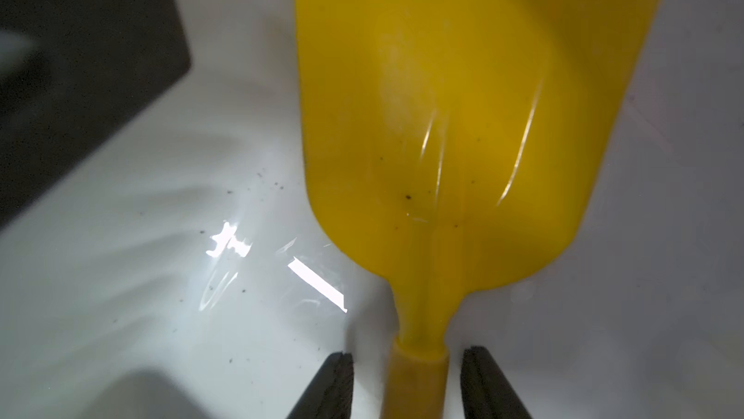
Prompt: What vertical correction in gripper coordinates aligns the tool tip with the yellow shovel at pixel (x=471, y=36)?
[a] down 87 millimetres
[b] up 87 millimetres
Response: b

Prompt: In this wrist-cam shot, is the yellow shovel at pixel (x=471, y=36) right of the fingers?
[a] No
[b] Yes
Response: b

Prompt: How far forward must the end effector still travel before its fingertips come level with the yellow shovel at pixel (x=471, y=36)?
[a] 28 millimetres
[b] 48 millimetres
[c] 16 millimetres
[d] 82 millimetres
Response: c

